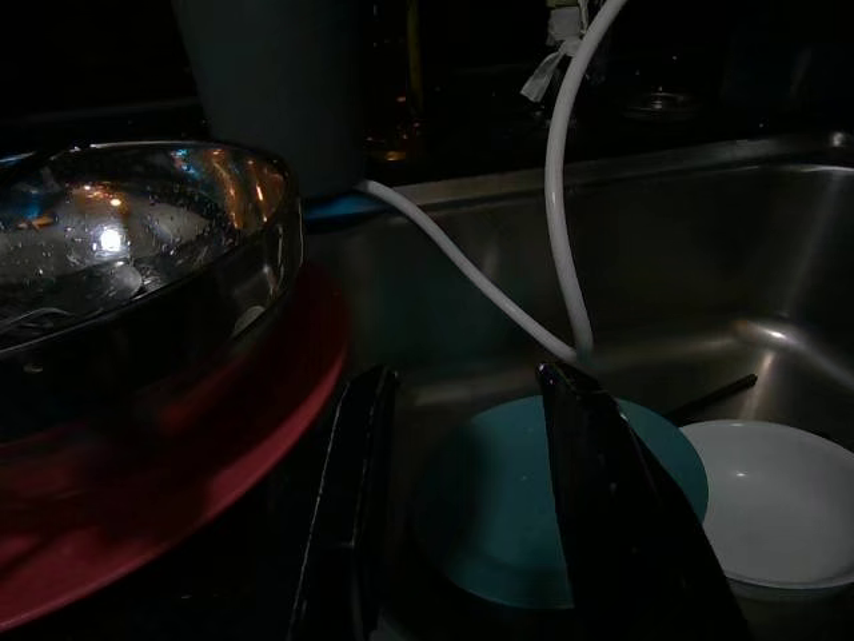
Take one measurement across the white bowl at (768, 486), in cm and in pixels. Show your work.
Actual span ≈ 12.3 cm
Edges: (768, 423), (768, 597)
Span in the image = 597 - 423 = 174 px
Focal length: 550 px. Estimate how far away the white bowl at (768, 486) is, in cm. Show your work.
Distance from the camera = focal length * actual span / span in the image = 550 * 12.3 / 174 = 38.9 cm
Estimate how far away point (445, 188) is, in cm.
42.9
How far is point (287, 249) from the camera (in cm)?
16.3
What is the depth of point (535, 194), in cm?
43.9
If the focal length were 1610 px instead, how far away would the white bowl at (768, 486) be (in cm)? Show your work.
Distance from the camera = focal length * actual span / span in the image = 1610 * 12.3 / 174 = 113.8 cm
